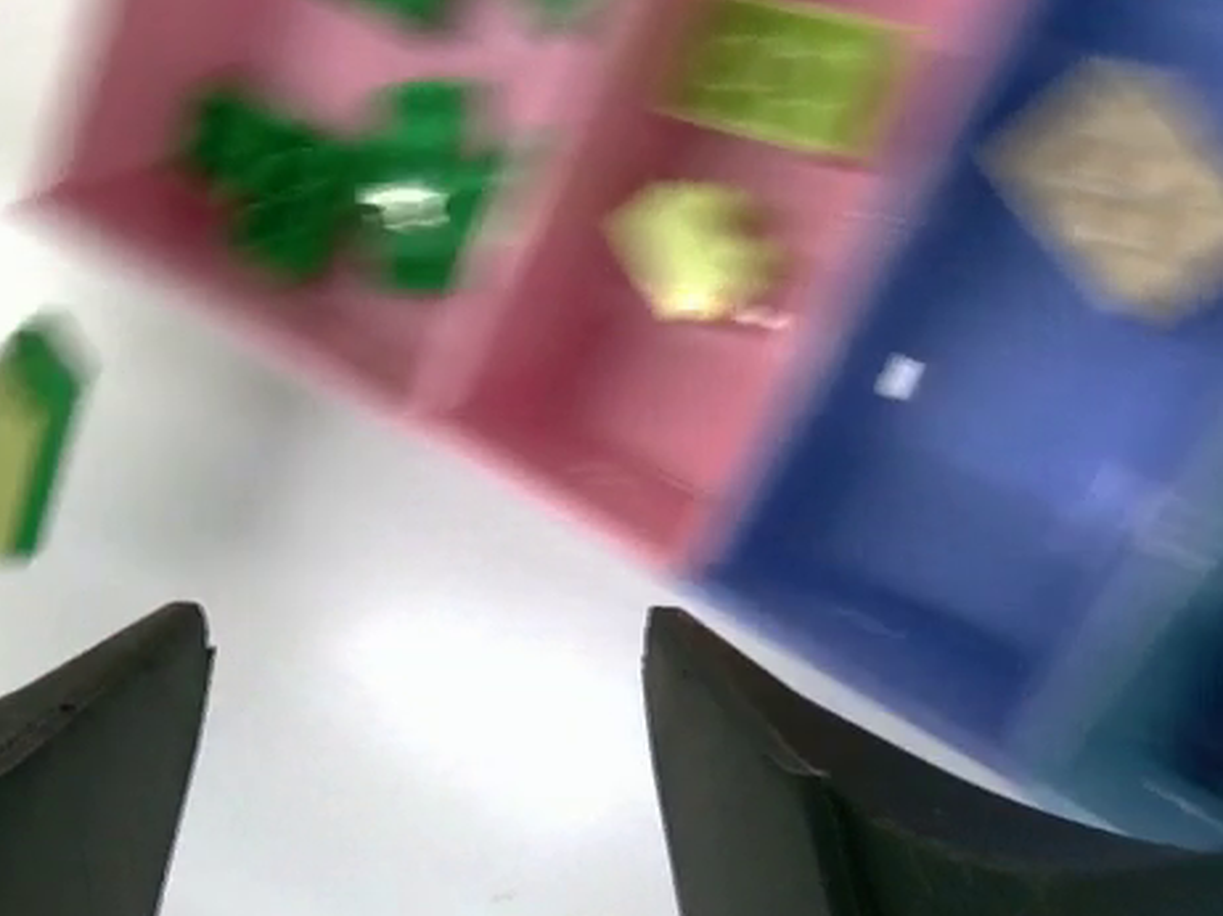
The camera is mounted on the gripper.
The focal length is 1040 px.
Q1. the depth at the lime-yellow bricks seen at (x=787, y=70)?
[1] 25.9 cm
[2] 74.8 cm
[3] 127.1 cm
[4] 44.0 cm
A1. [1]

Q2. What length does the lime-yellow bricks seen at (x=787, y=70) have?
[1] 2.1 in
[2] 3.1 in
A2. [1]

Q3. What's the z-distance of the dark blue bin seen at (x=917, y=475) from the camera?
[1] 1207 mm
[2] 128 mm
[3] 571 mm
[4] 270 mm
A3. [4]

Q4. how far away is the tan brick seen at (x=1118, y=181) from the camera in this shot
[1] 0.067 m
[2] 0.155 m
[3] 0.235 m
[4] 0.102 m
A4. [3]

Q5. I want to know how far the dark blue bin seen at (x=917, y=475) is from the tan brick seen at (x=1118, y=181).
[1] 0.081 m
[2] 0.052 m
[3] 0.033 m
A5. [1]

